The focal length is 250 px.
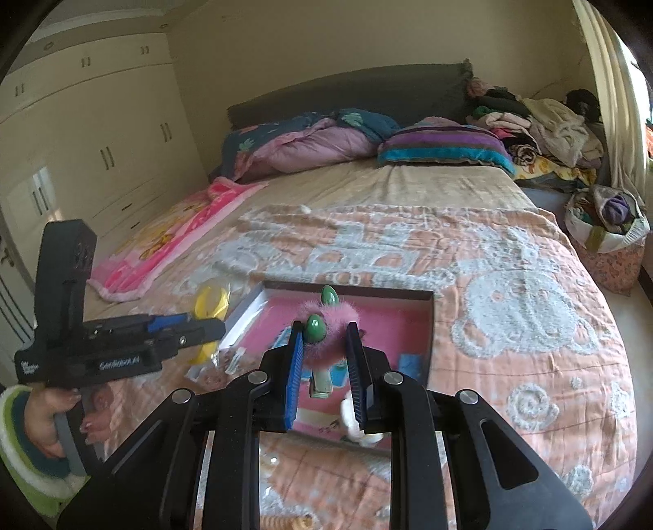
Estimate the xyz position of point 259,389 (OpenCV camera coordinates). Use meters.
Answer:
(-0.021, 0.039, 0.073)

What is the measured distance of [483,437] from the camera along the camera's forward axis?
0.146ft

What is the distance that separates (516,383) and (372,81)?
6.654 feet

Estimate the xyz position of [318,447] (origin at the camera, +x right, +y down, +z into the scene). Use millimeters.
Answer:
(-6, 197, 223)

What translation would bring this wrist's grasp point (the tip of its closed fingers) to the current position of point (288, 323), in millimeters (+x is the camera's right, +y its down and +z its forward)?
(-60, 54, 267)

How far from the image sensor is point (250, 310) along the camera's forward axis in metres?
0.422

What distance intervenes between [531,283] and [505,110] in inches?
55.73

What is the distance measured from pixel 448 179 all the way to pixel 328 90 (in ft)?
4.773

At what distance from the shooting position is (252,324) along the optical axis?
1.352 ft

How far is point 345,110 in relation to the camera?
3.749 ft

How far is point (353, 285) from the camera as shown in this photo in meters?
0.384

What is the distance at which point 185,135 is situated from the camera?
2.273 meters

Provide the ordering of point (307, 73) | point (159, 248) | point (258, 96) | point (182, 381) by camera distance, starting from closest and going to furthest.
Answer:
point (182, 381) → point (159, 248) → point (307, 73) → point (258, 96)

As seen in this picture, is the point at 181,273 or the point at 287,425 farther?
the point at 181,273

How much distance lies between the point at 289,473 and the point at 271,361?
0.722ft

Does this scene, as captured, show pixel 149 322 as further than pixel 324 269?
No

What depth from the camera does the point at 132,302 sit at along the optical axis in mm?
570

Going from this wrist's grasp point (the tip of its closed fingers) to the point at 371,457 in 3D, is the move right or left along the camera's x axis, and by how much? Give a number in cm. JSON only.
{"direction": "right", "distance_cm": 4.7}

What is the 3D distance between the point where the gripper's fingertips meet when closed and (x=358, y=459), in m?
0.183

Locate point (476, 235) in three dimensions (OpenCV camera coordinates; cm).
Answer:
(33.8, -7.1, 48.3)

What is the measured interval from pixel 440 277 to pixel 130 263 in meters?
1.068

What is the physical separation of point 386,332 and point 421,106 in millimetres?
1803

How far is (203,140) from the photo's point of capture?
2376 millimetres

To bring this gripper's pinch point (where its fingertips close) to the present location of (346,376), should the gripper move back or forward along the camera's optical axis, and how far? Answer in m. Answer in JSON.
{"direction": "forward", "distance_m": 0.165}

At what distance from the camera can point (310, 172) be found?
1252 millimetres

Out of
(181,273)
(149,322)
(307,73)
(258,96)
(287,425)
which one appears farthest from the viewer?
(258,96)
